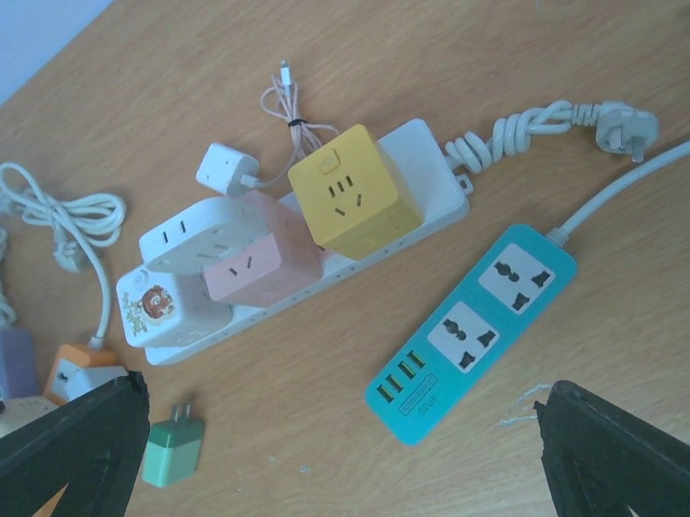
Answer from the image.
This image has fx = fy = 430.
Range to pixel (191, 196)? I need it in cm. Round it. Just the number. 42
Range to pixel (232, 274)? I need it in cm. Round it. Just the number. 28
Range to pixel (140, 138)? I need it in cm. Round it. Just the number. 47
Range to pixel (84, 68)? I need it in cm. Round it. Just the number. 54
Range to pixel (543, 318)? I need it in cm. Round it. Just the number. 28
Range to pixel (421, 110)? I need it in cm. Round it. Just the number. 34
